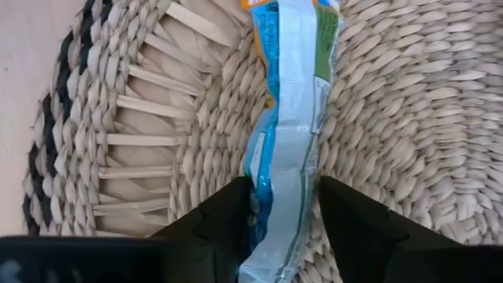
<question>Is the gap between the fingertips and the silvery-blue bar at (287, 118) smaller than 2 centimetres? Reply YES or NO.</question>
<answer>NO</answer>
